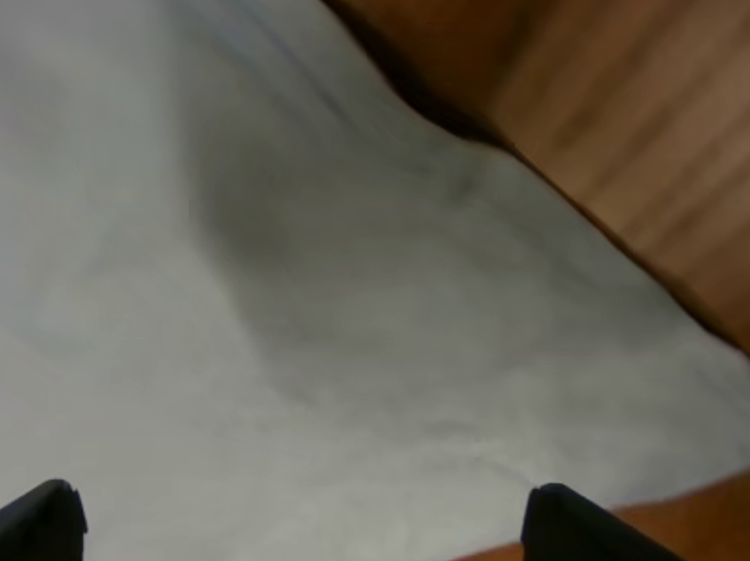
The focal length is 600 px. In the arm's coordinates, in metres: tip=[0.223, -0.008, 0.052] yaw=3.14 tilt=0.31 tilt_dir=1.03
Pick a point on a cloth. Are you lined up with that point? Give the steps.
Cloth: pixel (119, 261)
Going straight down, the gripper lands at: (344, 279)
Offset right in the picture ≈ -0.057 m
Offset up in the picture ≈ -0.002 m
Picture right, in the arm's axes = (cos(yaw), sin(yaw)) = (cos(3.14), sin(3.14)) = (-1.000, 0.002)
Picture up, in the arm's axes = (-sin(yaw), cos(yaw)) = (-0.002, -1.000)
Move = offset right × picture right + offset up × picture up = -0.057 × (-1.000, 0.002) + (-0.002) × (-0.002, -1.000) = (0.057, 0.002) m
Target = tip + move = (0.223, -0.008) + (0.057, 0.002) = (0.280, -0.006) m
Distance to move = √(0.057² + 0.002²) = 0.057 m
Lined up (within 0.02 m)? 0.057 ≥ 0.02, so no
